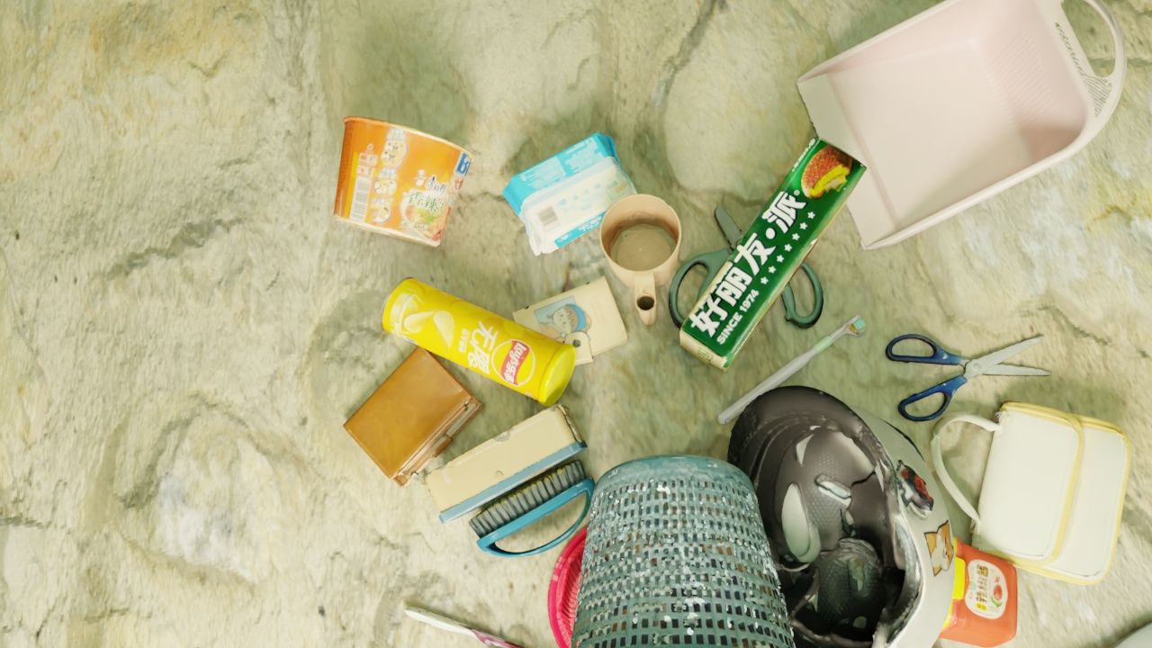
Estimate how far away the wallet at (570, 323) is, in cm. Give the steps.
Edges: (514, 320), (607, 282)
True size across the view: about 11.4 cm
Size in pixels = sqrt((607 - 514)^2 + (320 - 282)^2) = 100 px
Focal length: about 830 px
Depth = focal length * true size / size in pixels = 830 * 11.4 / 100 = 94.6 cm
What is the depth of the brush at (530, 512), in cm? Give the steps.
Edges: (478, 548), (593, 484)
True size across the view: about 14.1 cm
Size in pixels = sqrt((593 - 478)^2 + (548 - 484)^2) = 132 px
Depth = focal length * true size / size in pixels = 830 * 14.1 / 132 = 88.7 cm
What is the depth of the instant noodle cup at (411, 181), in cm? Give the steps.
Edges: (340, 151), (463, 184)
True size across the view: about 14.2 cm
Size in pixels = sqrt((463 - 340)^2 + (184 - 151)^2) = 127 px
Depth = focal length * true size / size in pixels = 830 * 14.2 / 127 = 92.8 cm
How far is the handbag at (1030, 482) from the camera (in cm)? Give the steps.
Edges: (933, 465), (1130, 465)
True size across the view: about 19.8 cm
Size in pixels = 1130 - 933 = 197 px
Depth = focal length * true size / size in pixels = 830 * 19.8 / 197 = 83.4 cm
